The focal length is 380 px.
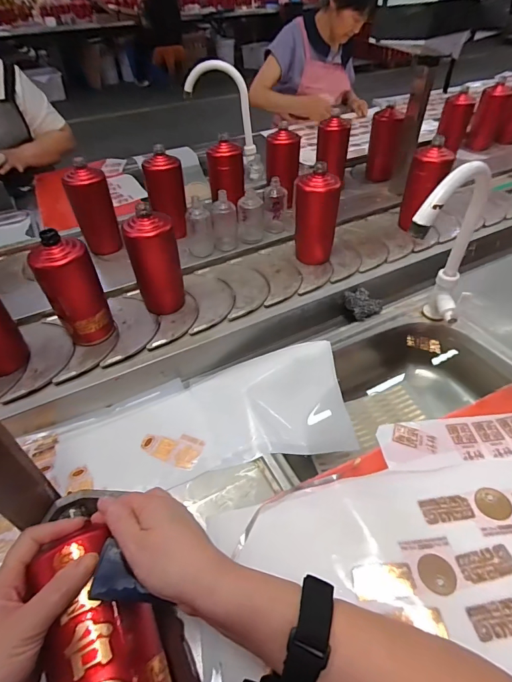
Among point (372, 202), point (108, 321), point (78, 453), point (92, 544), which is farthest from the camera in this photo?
point (372, 202)

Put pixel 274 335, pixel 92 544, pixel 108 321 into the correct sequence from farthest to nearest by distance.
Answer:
pixel 274 335 > pixel 108 321 > pixel 92 544

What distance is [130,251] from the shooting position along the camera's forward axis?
0.639 m

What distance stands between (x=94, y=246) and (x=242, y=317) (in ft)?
1.292

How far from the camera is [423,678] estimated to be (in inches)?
9.69

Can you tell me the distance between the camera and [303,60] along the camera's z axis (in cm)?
147.1

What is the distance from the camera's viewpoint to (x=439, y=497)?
458 millimetres

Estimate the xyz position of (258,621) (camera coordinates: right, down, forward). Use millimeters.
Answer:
(2, 196, 266)

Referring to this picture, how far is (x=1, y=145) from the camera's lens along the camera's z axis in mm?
1086

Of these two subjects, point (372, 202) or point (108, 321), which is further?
point (372, 202)

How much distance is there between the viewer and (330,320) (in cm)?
77.5

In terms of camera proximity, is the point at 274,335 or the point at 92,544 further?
the point at 274,335

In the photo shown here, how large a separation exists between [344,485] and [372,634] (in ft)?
0.674

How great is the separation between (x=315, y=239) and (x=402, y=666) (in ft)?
2.216

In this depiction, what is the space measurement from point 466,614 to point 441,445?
19.1 cm

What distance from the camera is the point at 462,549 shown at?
0.417 metres

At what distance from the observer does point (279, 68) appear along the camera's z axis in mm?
1451

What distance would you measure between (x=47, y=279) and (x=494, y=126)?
1370 mm

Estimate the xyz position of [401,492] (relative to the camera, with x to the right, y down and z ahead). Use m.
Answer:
(0.174, 0.181, 0.456)

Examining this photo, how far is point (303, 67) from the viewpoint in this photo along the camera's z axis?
4.856ft

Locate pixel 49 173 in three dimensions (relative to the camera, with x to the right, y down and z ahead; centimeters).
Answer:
(-65.8, -53.4, 122.0)

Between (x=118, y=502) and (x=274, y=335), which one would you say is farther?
(x=274, y=335)

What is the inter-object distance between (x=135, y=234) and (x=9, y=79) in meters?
0.940
